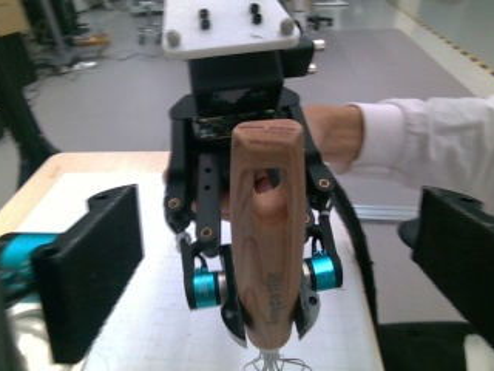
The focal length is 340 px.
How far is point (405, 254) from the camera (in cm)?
122.2
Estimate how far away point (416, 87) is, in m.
2.39
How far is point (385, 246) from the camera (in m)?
1.26
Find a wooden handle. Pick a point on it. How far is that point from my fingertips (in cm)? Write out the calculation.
Where the fingertips would meet: pixel (272, 207), depth: about 11.4 cm
Wooden handle: pixel (267, 214), depth: about 9.0 cm
Ahead = object depth - fingertip depth = 9.0 - 11.4 = -2.4 cm
Right of the fingertips: about -0.3 cm
Down from the fingertips: about 0.0 cm
Distance = sqrt(ahead^2 + right^2 + down^2) = sqrt((-2.4)^2 + (-0.3)^2 + 0.0^2) = 2.4 cm
